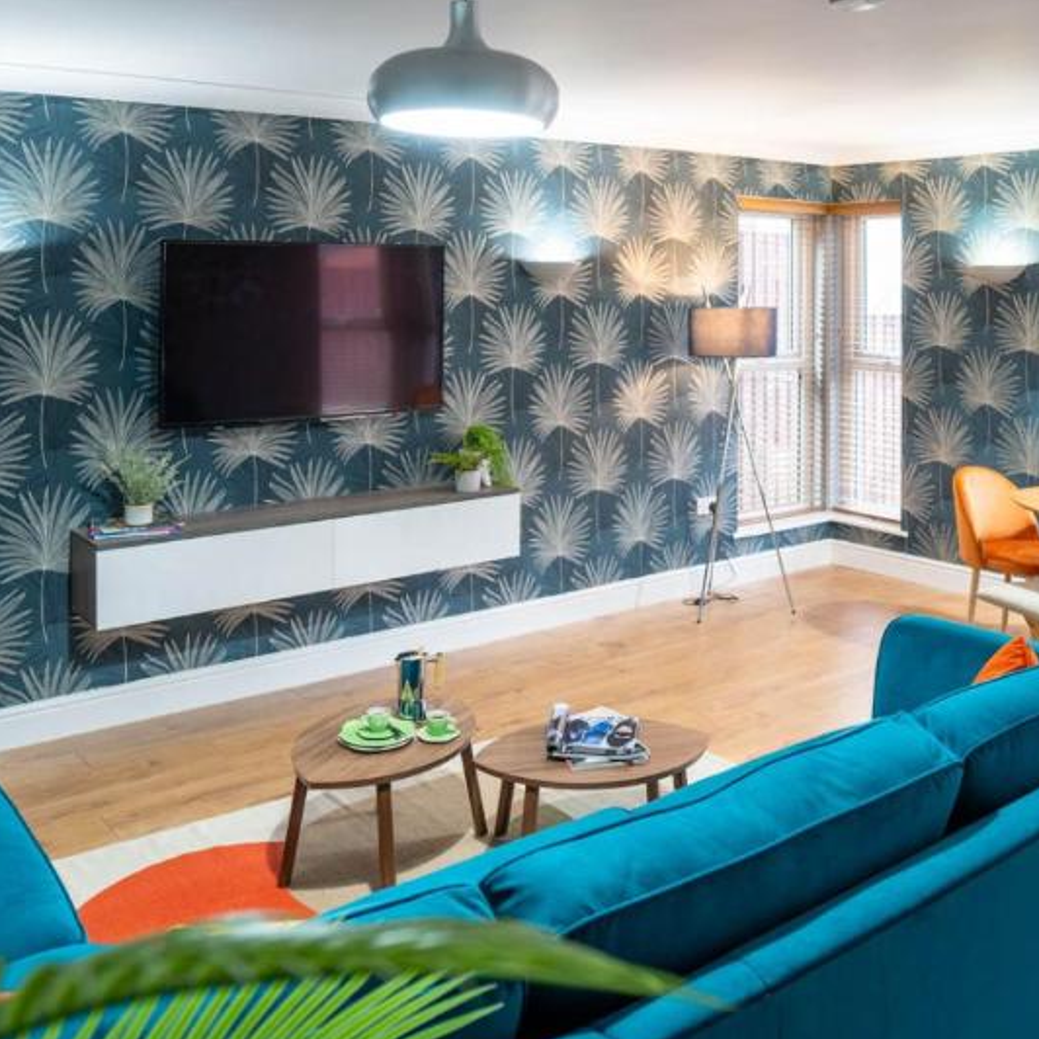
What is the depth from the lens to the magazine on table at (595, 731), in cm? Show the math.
Opposite edges: (544, 740), (647, 747)
Actual size parallel to the image plane: about 28.4 cm
Apparent size = sqrt((647 - 544)^2 + (747 - 740)^2) = 103 px
Focal length: about 1320 px
Distance from the camera = focal length * actual size / apparent size = 1320 * 28.4 / 103 = 364.0 cm
